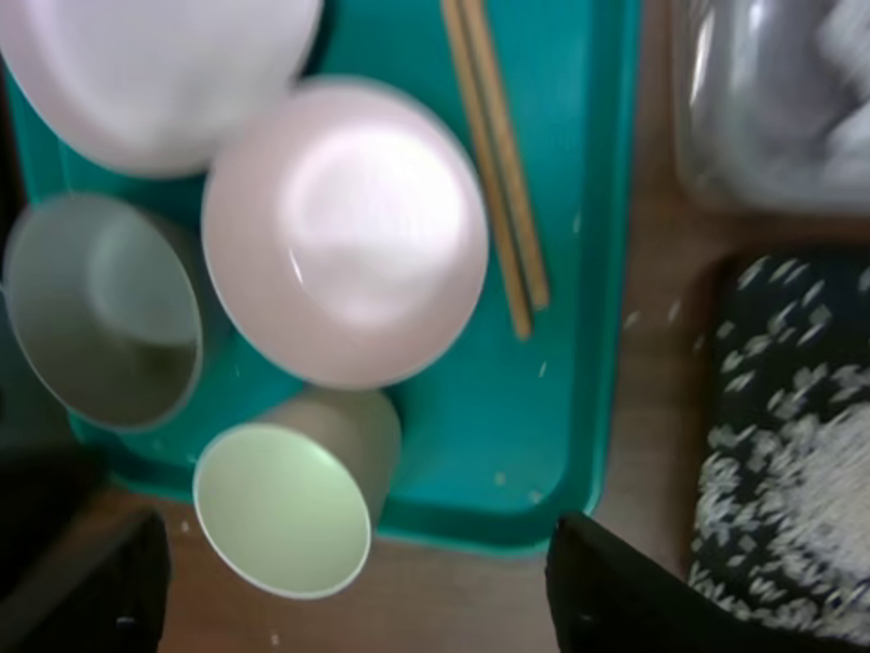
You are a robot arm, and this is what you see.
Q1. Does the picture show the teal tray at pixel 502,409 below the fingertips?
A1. No.

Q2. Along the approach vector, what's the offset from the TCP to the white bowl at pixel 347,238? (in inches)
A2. Counting only the direction the gripper points, the white bowl at pixel 347,238 is ahead of the jaw tips by 7.8 in.

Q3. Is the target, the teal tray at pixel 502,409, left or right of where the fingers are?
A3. To line up with the teal tray at pixel 502,409, the gripper must shift right.

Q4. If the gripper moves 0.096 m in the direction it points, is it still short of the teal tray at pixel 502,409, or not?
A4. yes

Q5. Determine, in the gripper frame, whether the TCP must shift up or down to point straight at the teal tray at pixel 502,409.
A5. In the gripper frame, pointing straight at the teal tray at pixel 502,409 requires the gripper to move down.

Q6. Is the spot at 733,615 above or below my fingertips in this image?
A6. The spot at 733,615 appears below the fingertips in the image.

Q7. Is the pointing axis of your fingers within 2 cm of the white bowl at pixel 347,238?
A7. yes

